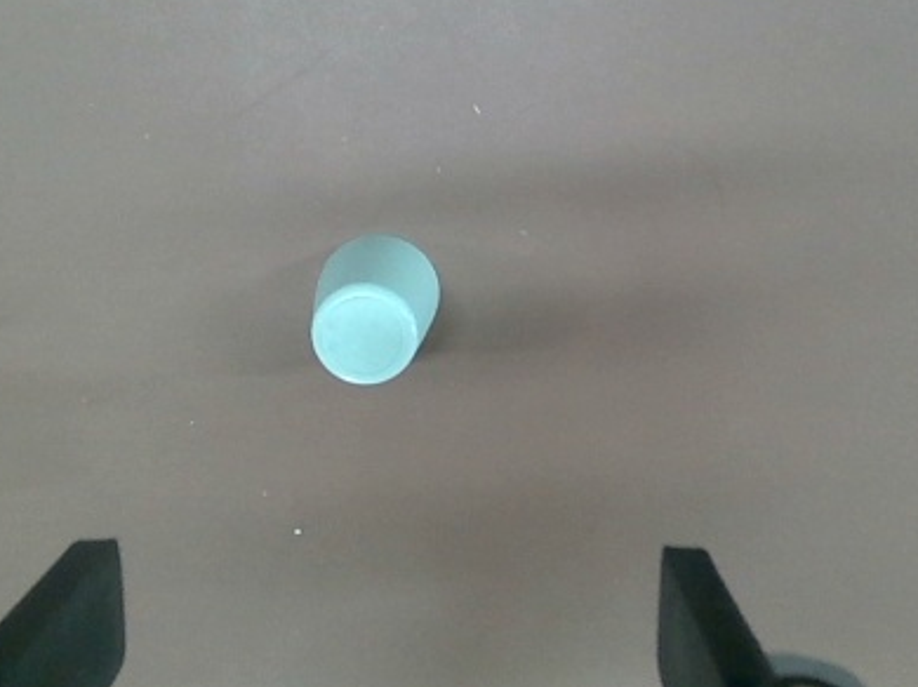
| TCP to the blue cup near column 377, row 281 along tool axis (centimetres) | 32.6 |
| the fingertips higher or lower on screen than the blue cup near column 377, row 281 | lower |
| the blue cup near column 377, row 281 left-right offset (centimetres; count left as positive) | 3.0 |
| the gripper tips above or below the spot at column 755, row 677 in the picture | above |
